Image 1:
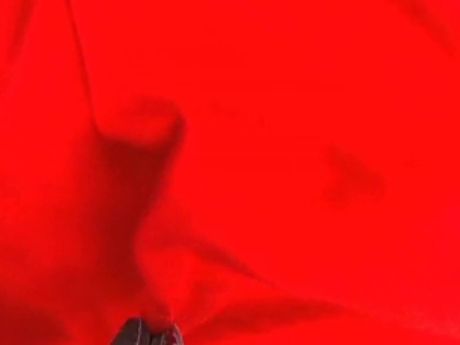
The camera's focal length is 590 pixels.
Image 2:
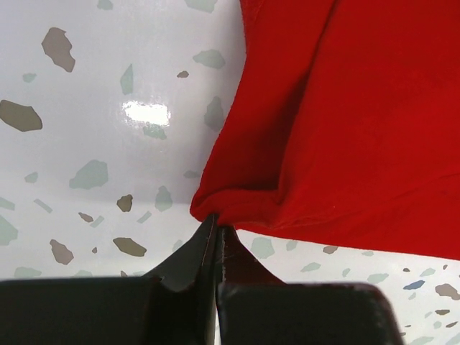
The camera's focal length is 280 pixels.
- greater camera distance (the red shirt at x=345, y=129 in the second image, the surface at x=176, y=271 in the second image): The red shirt at x=345, y=129 in the second image.
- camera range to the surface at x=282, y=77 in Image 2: 13 centimetres.
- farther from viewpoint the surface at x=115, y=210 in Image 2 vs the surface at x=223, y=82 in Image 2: The surface at x=115, y=210 in Image 2.
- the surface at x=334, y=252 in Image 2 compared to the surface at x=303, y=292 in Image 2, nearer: The surface at x=303, y=292 in Image 2.
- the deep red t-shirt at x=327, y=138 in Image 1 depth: 16 centimetres.
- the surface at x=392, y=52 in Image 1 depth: 16 centimetres.
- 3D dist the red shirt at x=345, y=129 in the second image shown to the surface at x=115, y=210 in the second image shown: 13 centimetres.
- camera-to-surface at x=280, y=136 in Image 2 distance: 14 centimetres.
